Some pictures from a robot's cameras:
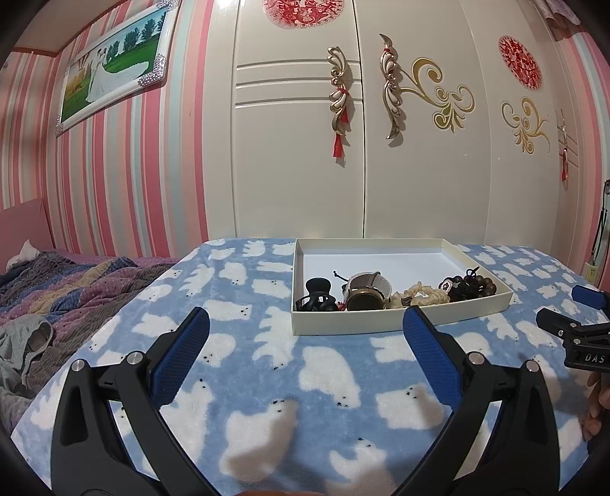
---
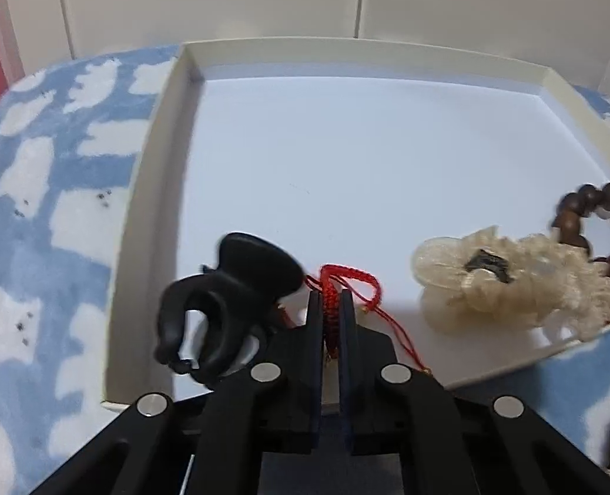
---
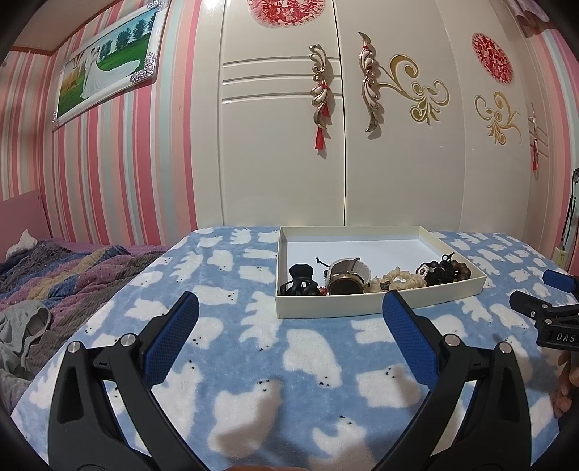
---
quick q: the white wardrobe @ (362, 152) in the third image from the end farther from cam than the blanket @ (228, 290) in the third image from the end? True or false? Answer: True.
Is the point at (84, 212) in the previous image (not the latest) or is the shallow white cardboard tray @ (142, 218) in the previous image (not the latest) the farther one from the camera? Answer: The point at (84, 212) in the previous image (not the latest) is the more distant one.
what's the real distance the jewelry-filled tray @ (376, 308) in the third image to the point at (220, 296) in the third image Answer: Close to 20.3 centimetres.
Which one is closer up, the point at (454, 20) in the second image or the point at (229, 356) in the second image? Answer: The point at (229, 356) in the second image is closer to the camera.
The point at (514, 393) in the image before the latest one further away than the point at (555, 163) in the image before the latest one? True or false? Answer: False.
